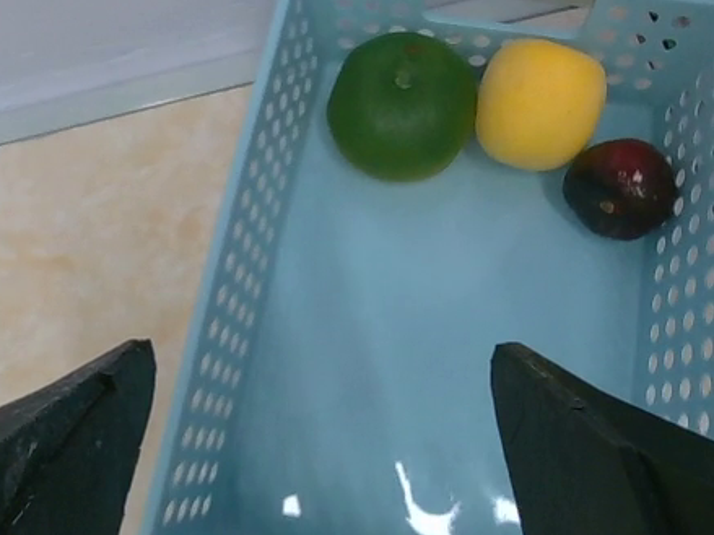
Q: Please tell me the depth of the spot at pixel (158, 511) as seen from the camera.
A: 0.231 m.
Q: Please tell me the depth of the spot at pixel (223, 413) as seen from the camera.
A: 0.292 m.
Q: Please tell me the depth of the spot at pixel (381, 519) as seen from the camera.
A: 0.304 m.
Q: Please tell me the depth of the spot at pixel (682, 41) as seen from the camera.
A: 0.304 m.
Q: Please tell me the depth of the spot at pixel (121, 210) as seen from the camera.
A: 0.358 m.
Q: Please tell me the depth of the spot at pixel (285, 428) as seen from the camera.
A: 0.317 m.
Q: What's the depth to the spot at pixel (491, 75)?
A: 0.314 m.
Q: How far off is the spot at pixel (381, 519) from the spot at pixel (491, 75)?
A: 0.221 m.
